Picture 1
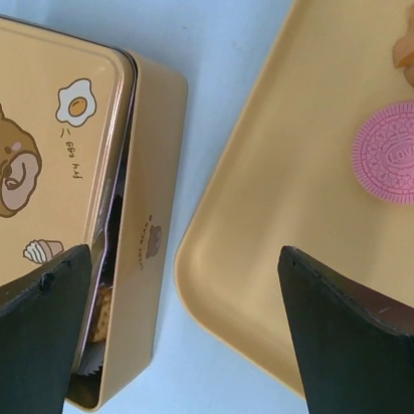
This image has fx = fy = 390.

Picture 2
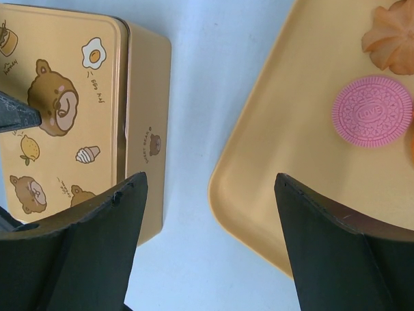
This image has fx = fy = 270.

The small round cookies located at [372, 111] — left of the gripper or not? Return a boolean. False
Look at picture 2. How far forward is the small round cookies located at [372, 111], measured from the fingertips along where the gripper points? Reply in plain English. 4.1 centimeters or so.
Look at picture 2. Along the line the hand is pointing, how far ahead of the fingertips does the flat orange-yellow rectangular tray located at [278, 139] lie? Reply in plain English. 4.9 centimeters from the fingertips.
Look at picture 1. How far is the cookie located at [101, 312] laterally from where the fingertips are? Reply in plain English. About 4.2 centimeters to the left, I think.
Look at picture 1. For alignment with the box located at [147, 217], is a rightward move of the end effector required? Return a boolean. False
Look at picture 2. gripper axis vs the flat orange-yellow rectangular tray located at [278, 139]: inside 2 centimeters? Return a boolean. False
